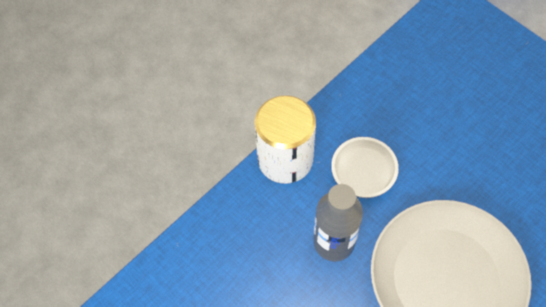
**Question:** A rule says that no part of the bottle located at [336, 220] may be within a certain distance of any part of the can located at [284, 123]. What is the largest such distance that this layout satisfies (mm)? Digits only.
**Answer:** 68

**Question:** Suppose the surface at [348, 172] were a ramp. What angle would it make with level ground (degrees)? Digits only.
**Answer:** 0

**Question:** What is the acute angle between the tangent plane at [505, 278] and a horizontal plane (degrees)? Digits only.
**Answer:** 31

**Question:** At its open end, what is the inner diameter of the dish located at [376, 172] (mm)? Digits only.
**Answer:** 79

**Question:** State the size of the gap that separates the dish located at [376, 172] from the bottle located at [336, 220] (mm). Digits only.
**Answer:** 35

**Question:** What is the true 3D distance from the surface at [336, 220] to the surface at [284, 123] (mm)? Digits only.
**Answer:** 142

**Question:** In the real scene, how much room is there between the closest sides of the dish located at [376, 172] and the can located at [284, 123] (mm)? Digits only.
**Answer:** 25

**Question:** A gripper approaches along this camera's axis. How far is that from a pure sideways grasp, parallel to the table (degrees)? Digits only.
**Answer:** 64

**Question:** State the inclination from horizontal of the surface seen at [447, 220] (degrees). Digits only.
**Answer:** 32

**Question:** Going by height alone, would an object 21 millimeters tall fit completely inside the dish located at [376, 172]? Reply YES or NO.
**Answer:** NO

